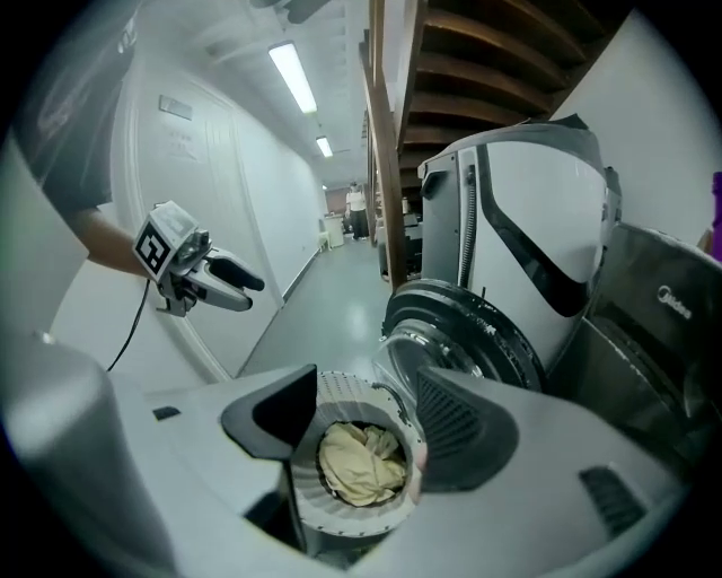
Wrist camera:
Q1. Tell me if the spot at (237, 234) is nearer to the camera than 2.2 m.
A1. Yes

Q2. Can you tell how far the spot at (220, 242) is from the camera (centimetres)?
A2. 97.7 cm

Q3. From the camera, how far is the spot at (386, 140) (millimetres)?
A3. 1055 mm

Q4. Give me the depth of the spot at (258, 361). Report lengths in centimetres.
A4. 111.3 cm

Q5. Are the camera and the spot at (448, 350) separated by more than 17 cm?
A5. Yes

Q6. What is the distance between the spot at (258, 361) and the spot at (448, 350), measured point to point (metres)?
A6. 1.371 m

